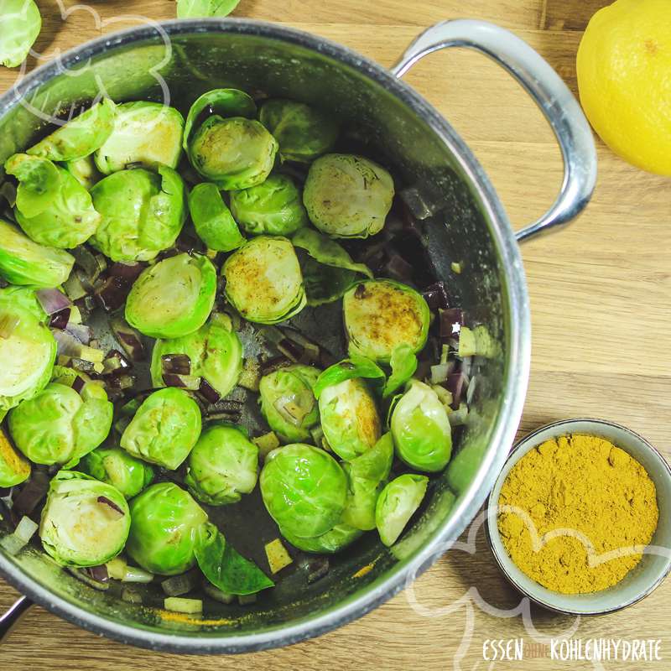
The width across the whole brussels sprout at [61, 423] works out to 3 cm.
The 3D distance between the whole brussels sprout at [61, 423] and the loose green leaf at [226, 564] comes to 9 cm.
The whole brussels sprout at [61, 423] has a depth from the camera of 45 cm.
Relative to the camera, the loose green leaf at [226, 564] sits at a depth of 47 cm.
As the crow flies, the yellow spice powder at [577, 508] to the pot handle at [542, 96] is 17 cm.
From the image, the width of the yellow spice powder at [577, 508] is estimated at 6 cm.
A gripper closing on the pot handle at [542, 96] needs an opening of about 8 cm.
